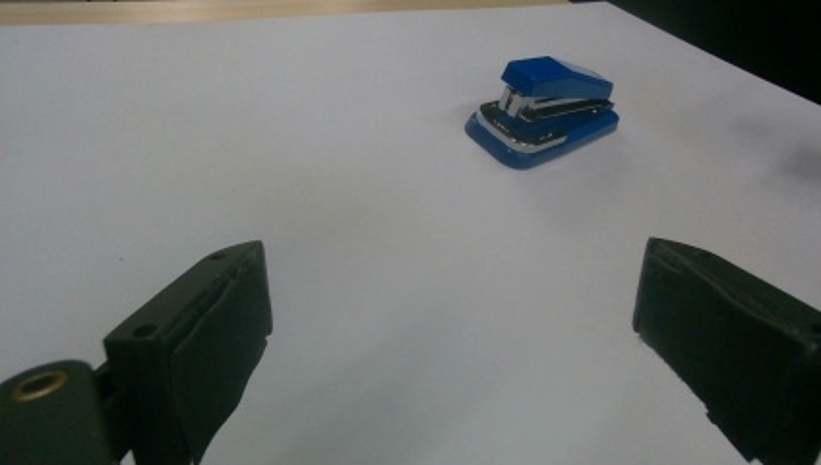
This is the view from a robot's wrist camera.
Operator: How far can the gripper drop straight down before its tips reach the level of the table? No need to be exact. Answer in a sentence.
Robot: The tips are 74 millimetres up.
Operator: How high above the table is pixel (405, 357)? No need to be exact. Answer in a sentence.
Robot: It's 0 millimetres up.
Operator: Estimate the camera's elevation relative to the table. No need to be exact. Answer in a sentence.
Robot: The camera is at 158 millimetres.
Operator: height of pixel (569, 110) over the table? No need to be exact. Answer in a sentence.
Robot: Its height is 25 millimetres.
